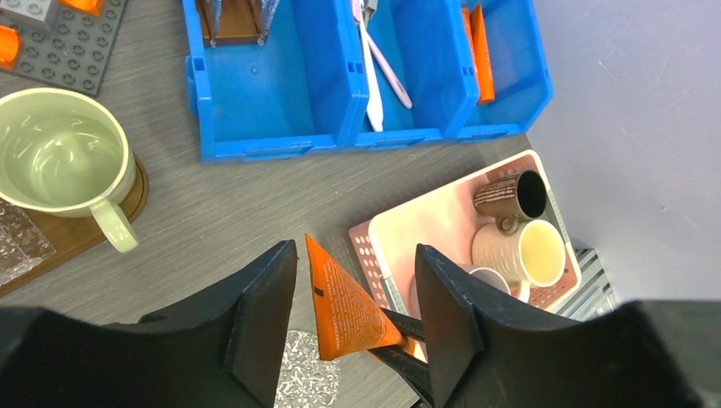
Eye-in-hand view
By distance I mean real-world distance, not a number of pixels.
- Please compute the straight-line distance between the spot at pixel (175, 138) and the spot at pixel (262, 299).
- about 0.359 m
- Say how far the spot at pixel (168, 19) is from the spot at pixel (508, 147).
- about 0.519 m
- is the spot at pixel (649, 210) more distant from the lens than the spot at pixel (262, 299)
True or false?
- true
